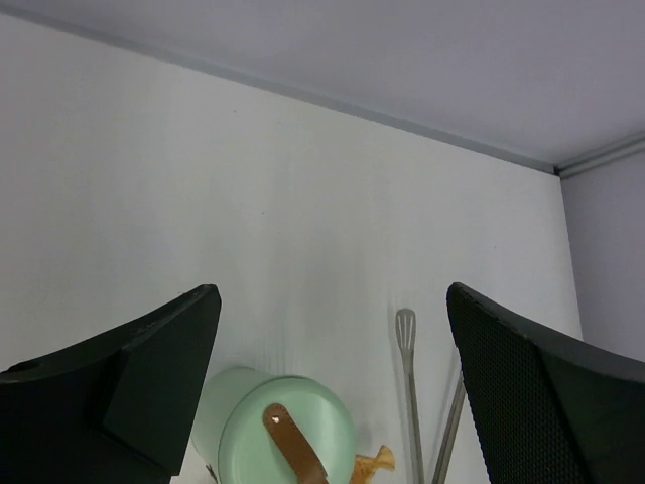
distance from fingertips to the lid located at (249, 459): 187 millimeters
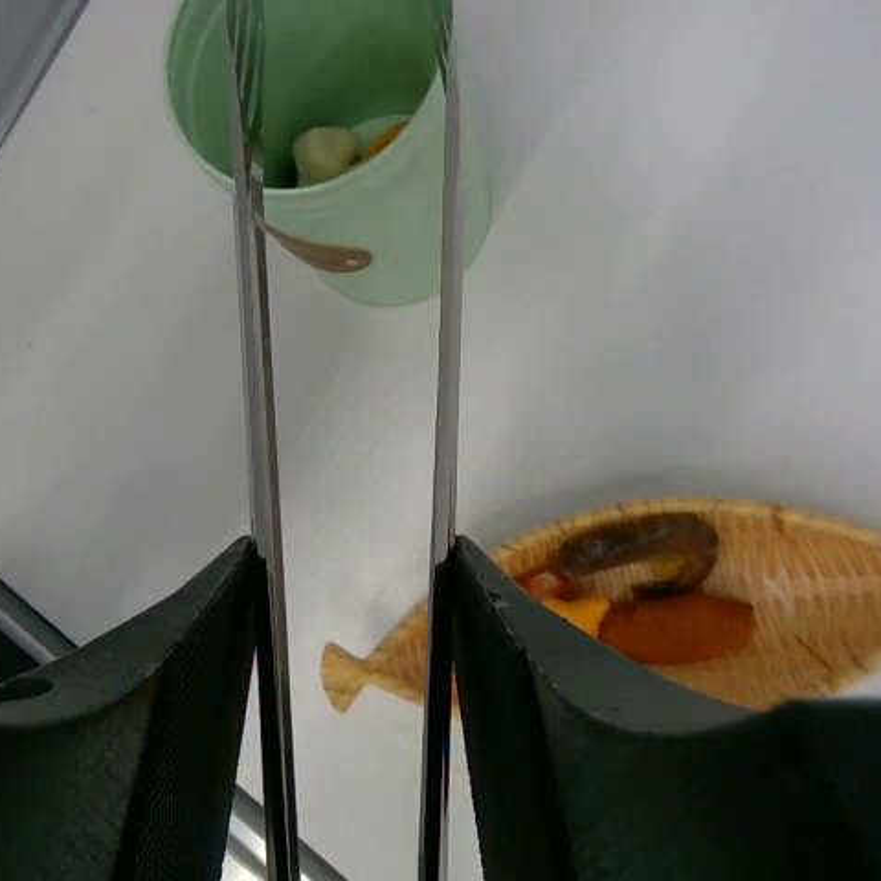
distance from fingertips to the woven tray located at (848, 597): 274 millimeters
